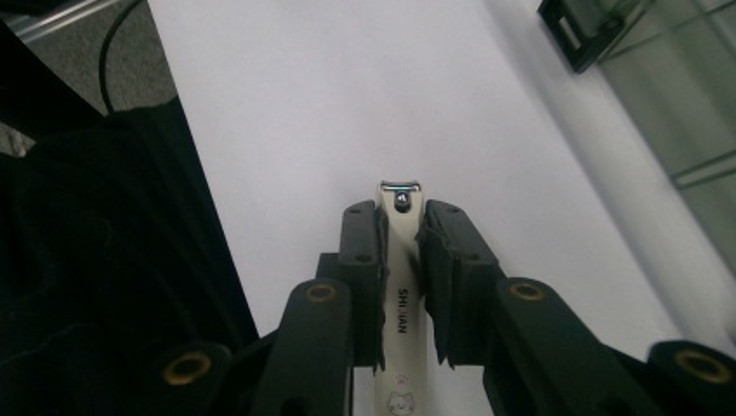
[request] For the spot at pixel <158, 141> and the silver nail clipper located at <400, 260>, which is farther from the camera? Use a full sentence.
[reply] Ranking the spot at pixel <158, 141> and the silver nail clipper located at <400, 260> by depth, the farther comes out as the spot at pixel <158, 141>.
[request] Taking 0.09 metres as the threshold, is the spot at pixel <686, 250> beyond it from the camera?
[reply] Yes
